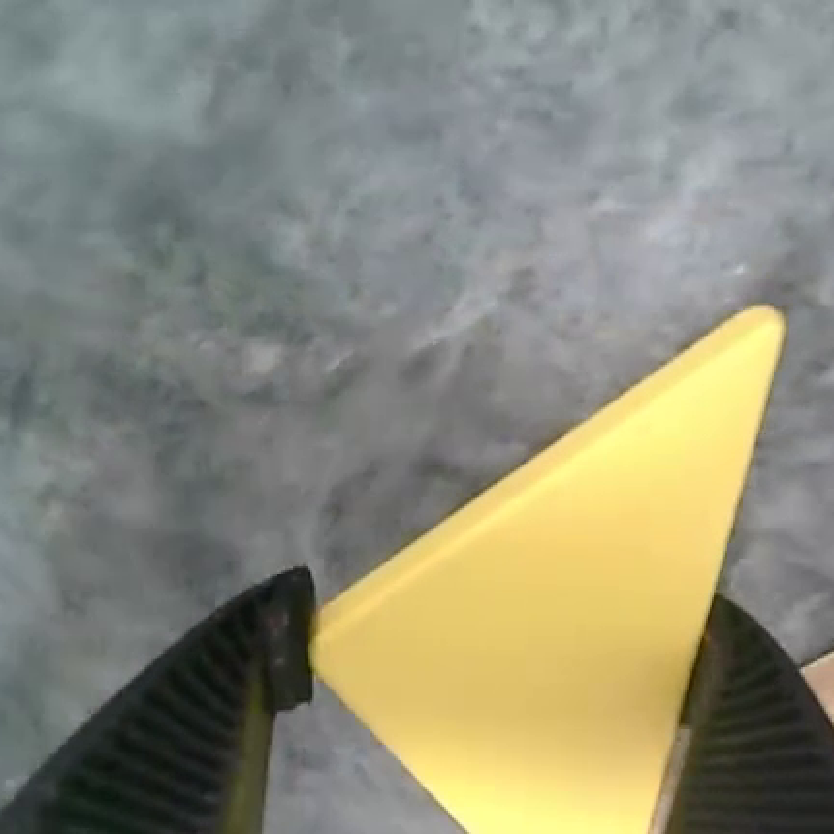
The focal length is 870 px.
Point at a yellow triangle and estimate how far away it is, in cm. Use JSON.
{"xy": [514, 654], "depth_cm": 12.5}
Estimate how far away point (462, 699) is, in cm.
12.7
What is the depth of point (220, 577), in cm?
14.1
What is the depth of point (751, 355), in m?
0.113
